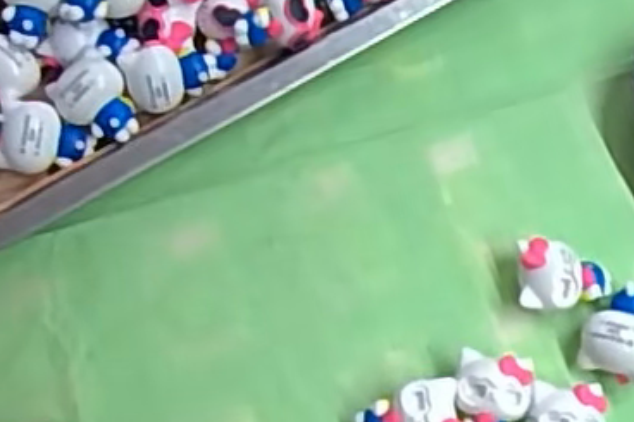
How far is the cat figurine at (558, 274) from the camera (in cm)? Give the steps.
Edges: (517, 278), (611, 279)
Actual size ~ 3.4 cm
Apparent size = sqrt((611 - 517)**2 + (279 - 278)**2) = 94 px
Focal length ~ 1030 px
Distance = focal length * actual size / apparent size = 1030 * 3.4 / 94 = 37.3 cm
